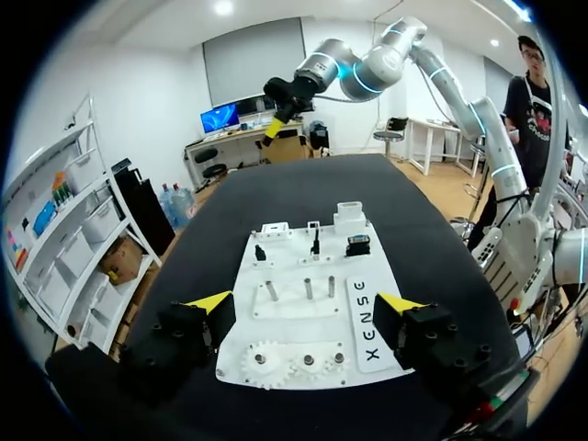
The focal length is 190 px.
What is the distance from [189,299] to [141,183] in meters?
1.550

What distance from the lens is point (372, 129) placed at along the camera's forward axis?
8.614ft

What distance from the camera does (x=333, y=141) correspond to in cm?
278.2

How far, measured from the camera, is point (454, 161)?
8.407ft

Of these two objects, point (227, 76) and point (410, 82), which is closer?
point (410, 82)

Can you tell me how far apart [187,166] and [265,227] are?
2389 millimetres

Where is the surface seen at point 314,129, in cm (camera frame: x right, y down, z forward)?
(16.1, -129.8, 239.9)

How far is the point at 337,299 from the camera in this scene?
25.2 cm

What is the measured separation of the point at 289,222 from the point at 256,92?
9.615ft

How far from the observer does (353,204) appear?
34.3cm

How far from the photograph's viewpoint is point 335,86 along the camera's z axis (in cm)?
231.3

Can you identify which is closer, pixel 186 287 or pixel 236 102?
pixel 186 287

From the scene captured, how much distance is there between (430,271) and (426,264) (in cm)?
1.7

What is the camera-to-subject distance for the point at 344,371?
16.5 cm

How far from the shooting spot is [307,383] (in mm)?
158

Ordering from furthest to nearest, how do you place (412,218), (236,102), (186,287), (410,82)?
(236,102) > (410,82) > (412,218) > (186,287)

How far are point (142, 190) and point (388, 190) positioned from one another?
1.720 meters

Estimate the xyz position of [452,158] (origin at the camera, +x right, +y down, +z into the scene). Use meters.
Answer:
(2.693, -1.193, 2.562)

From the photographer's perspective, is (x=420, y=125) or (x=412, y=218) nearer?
(x=412, y=218)

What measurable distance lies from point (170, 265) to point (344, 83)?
1.971ft

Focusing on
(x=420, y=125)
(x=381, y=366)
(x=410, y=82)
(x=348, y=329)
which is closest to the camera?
(x=381, y=366)

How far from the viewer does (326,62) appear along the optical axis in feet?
1.117

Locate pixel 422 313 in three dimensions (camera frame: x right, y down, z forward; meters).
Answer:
(0.053, 0.040, 0.068)
